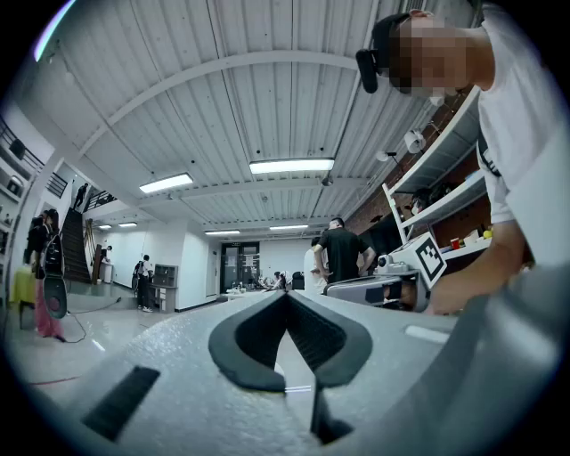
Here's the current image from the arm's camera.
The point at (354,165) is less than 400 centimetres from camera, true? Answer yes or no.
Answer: yes
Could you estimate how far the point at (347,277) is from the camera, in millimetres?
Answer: Looks like 1538 millimetres.
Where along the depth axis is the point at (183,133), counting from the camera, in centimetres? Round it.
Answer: 145 centimetres or so.
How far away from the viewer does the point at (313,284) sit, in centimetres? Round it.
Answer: That's 202 centimetres.
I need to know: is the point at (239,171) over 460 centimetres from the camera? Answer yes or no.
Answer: no
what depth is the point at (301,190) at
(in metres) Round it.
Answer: 3.13 metres or so.
